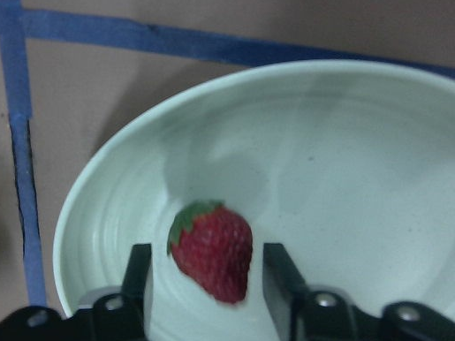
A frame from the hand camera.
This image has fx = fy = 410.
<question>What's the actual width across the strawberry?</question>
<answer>Somewhere near 3.5 cm.</answer>
